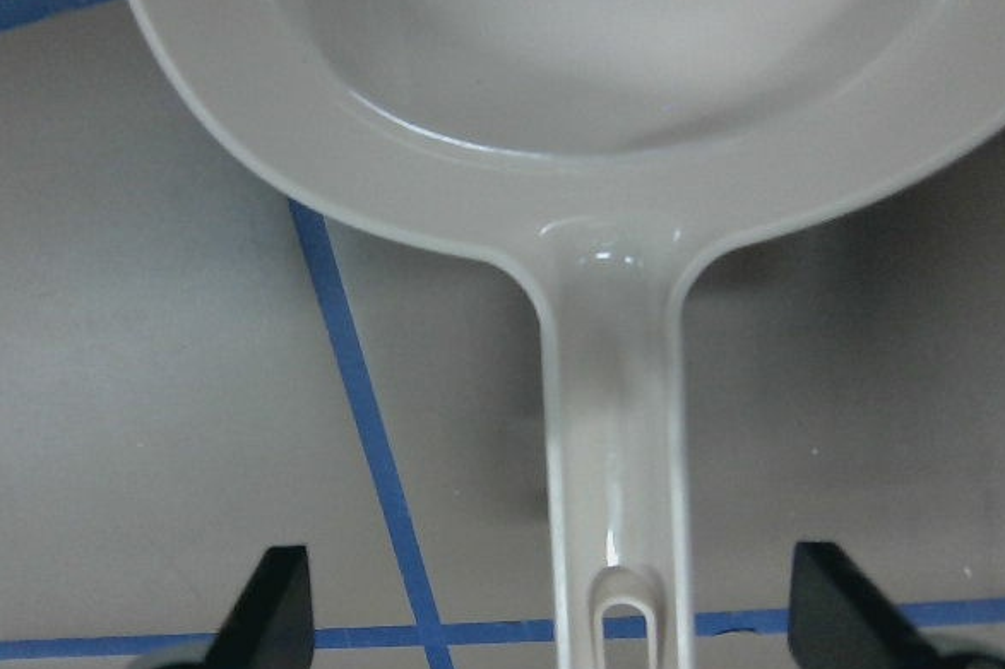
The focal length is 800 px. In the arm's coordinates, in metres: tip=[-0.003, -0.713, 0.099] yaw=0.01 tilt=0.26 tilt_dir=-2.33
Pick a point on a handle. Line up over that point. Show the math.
Handle: pixel (613, 288)
Going straight down, the gripper lands at: (567, 483)
Error right in the image ≈ 0.007 m
Error up in the image ≈ 0.040 m
Image right, in the arm's axes = (cos(yaw), sin(yaw)) = (cos(0.01), sin(0.01)) = (1.000, 0.010)
Image up, in the arm's axes = (-sin(yaw), cos(yaw)) = (-0.010, 1.000)
Move = error right × image right + error up × image up = 0.007 × (1.000, 0.010) + 0.040 × (-0.010, 1.000) = (0.007, 0.040) m
Goal = tip + move = (-0.003, -0.713) + (0.007, 0.040) = (0.004, -0.673) m
Distance to move = √(0.007² + 0.040²) = 0.041 m
Lined up before the move (within 0.02 m)? 0.041 ≥ 0.02, so no
